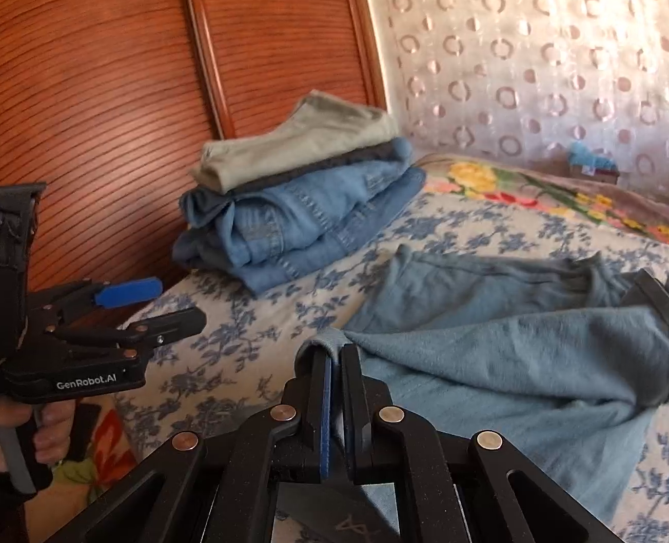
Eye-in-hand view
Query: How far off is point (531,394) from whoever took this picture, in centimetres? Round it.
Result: 15 centimetres
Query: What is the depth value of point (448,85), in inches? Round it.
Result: 69 inches
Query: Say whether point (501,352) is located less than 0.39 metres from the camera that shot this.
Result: yes
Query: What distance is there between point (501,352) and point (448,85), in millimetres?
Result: 2142 millimetres
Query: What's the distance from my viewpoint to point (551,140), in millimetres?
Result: 1483 millimetres
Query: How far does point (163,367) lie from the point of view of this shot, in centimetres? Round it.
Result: 25 centimetres
